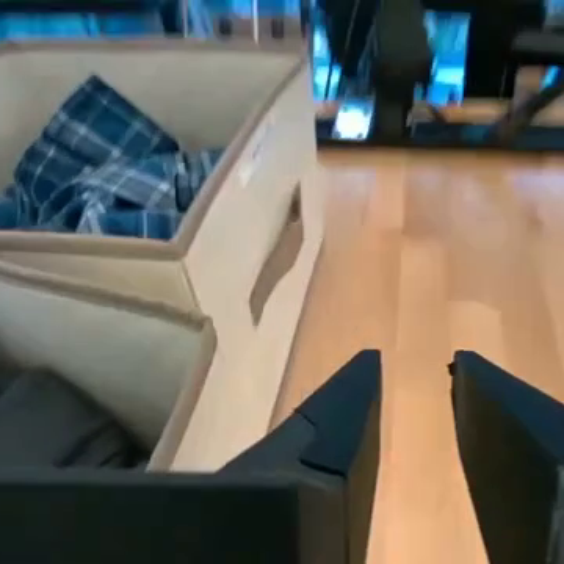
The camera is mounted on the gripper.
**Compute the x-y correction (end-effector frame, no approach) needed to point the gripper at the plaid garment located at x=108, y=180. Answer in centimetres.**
You'd go 18.1 cm left and 0.6 cm up.

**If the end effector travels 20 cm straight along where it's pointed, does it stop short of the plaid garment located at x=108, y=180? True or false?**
True

